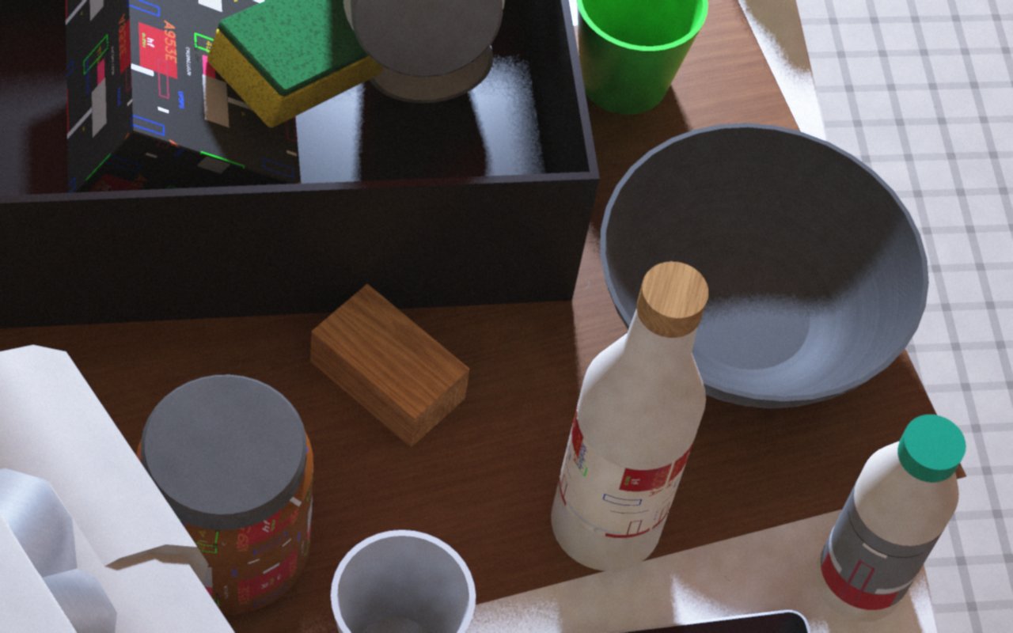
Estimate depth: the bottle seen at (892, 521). The depth is 1050mm.
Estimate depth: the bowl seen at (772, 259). The depth is 1253mm.
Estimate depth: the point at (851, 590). The depth is 1117mm.
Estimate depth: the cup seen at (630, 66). The depth is 1253mm.
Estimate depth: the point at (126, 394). The depth is 1171mm.
